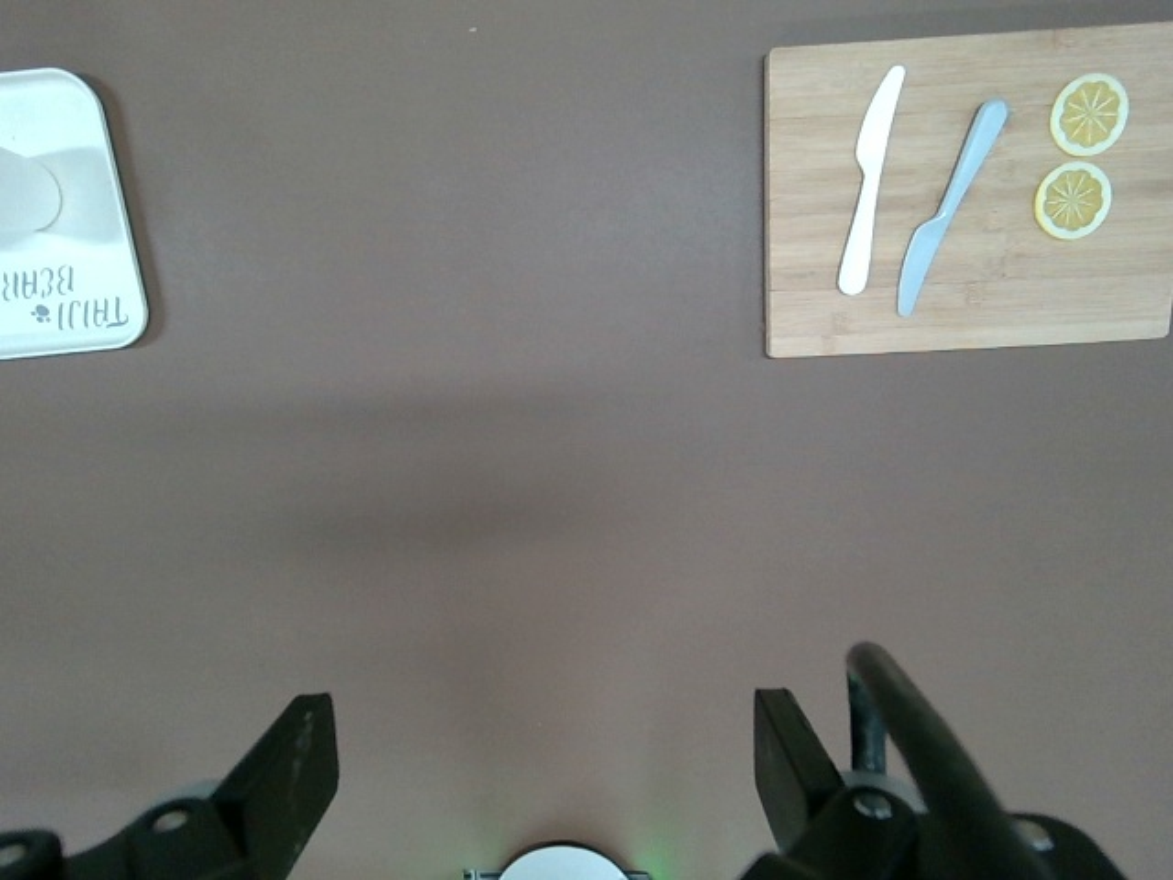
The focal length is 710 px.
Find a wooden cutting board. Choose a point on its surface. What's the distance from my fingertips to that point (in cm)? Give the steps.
Where the fingertips would meet: at (544, 701), depth ≈ 16.4 cm
Wooden cutting board: at (1008, 285), depth ≈ 57.7 cm
Ahead = object depth − fingertip depth = 57.7 − 16.4 = 41.3 cm
Right of the fingertips ≈ 35.4 cm
Down from the fingertips ≈ -18.9 cm
Distance = √(ahead² + right² + down²) = √(41.3² + 35.4² + (-18.9)²) = 57.6 cm
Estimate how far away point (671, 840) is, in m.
0.71
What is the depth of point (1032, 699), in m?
0.67
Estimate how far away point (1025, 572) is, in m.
0.64
